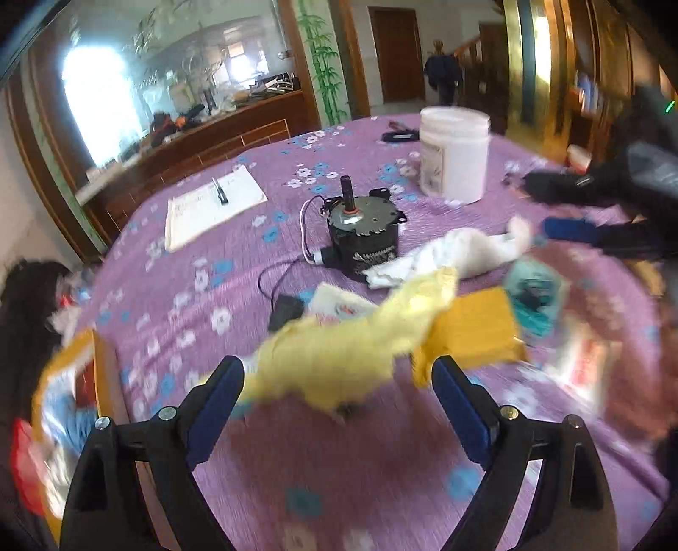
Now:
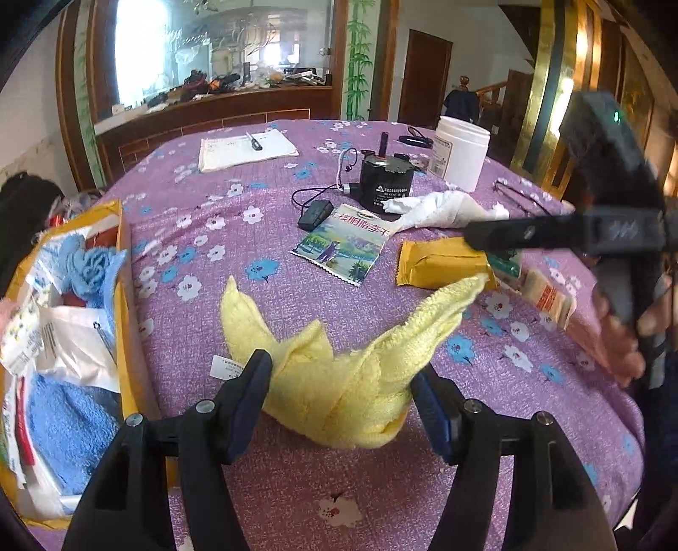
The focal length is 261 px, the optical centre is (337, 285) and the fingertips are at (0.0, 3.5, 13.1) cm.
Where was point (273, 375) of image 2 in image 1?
out of view
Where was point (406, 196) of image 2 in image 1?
[394, 256]
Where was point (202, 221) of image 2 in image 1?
[172, 339]
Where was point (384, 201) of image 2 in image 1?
[366, 271]
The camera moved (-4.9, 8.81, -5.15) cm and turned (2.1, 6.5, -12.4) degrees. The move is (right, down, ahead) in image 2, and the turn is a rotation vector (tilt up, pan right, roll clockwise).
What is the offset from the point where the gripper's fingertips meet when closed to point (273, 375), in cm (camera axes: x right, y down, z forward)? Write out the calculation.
Same point in image 1: out of view, so can't triangulate
Estimated depth ≈ 11.1 cm
Right of the camera ≈ -2.9 cm
Down from the camera ≈ 4.1 cm
From the fingertips = (right, down, depth) - fingertips = (-2.9, 4.1, 11.1) - (0.0, 3.5, 13.1) = (-2.9, 0.6, -2.0) cm
Between the fingers? maybe
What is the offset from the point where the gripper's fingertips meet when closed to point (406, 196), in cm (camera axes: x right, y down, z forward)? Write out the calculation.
Same point in image 1: (394, 256)
Lens distortion: small
Without the rotation = (394, 256) rotated by (-2.1, -6.5, 12.4) degrees = (367, 276)
Shift in y = 276 - 196 = 80 px
Pixels from centre = 276 - 285 = -9 px
Depth = (focal length * move down - pixels from centre * move ahead) / shift = (261 * 8.81 - (-9) * (-5.15)) / 80 = (2299.41 - 46.35) / 80 = 2253.06 / 80 = 28.2 cm
Right of the camera ≈ 7.9 cm
Down from the camera ≈ -10.3 cm
From the fingertips = (right, down, depth) - fingertips = (7.9, -10.3, 28.2) - (0.0, 3.5, 13.1) = (7.9, -13.8, 15.1) cm
Between the fingers? no
